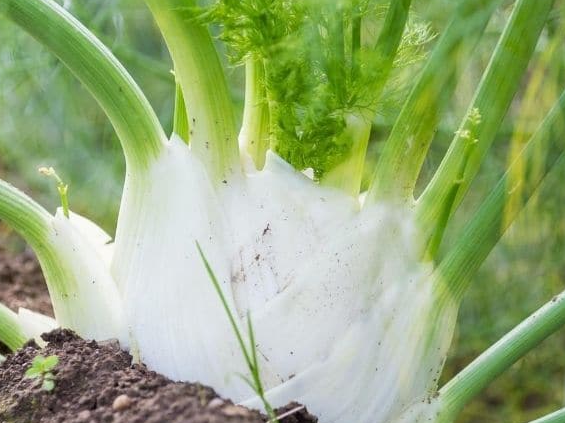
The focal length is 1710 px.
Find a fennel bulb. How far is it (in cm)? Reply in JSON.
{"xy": [278, 287], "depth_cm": 45.9}
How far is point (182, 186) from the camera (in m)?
0.46
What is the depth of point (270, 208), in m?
0.47
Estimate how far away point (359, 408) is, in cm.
45.9
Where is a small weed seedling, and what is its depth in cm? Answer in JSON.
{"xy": [247, 355], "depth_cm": 42.8}
